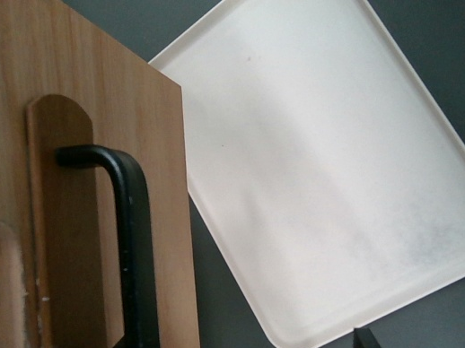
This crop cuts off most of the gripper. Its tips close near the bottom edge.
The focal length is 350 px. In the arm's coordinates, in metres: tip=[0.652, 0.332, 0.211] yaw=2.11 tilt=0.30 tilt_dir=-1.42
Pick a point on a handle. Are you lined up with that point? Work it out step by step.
Handle: pixel (132, 260)
Where the gripper would land: (319, 260)
Gap right in the picture ≈ -0.027 m
Gap up in the picture ≈ 0.038 m
Picture right, in the arm's axes = (cos(yaw), sin(yaw)) = (cos(2.11), sin(2.11)) = (-0.513, 0.858)
Picture up, in the arm's axes = (-sin(yaw), cos(yaw)) = (-0.858, -0.513)
Move = gap right × picture right + gap up × picture up = -0.027 × (-0.513, 0.858) + 0.038 × (-0.858, -0.513) = (-0.019, -0.043) m
New position = tip + move = (0.652, 0.332) + (-0.019, -0.043) = (0.633, 0.289) m
Distance to move = √((-0.019)² + (-0.043)²) = 0.047 m
Lined up (within 0.02 m)? 0.047 ≥ 0.02, so no
